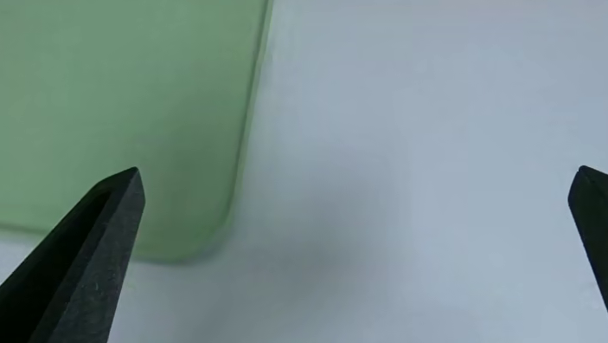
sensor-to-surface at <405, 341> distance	28.9 centimetres
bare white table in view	True
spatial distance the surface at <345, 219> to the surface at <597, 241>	20.8 centimetres
